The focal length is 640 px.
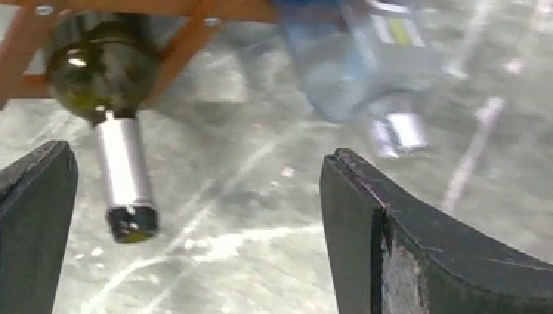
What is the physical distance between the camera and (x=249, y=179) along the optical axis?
0.45m

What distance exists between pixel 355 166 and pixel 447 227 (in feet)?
0.11

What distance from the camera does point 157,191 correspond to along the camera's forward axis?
0.46 m

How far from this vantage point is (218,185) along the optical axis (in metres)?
0.45

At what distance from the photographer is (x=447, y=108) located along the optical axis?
435mm

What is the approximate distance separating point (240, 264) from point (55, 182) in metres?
0.31

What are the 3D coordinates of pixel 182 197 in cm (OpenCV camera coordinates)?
(-6.6, 2.8, 45.0)

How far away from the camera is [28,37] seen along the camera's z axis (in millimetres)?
349

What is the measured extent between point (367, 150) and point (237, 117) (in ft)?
0.31

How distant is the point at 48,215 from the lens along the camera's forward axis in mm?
126

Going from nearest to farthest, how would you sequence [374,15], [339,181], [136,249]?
[339,181] < [374,15] < [136,249]

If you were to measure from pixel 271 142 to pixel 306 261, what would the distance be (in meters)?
0.08

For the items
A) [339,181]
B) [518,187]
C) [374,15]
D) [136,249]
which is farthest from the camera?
[136,249]

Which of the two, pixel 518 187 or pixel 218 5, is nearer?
pixel 218 5

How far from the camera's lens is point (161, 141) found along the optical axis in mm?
465

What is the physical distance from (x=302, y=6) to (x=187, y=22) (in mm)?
74

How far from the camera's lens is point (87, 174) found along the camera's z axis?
1.535ft

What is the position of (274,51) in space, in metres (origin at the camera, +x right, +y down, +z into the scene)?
(-0.002, -0.078, 0.469)

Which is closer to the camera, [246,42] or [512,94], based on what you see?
[512,94]

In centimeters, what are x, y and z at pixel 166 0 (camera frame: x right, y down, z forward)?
(-6.5, -9.2, 36.8)

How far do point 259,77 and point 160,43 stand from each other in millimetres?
83

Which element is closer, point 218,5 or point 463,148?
point 218,5

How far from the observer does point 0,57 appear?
0.36m
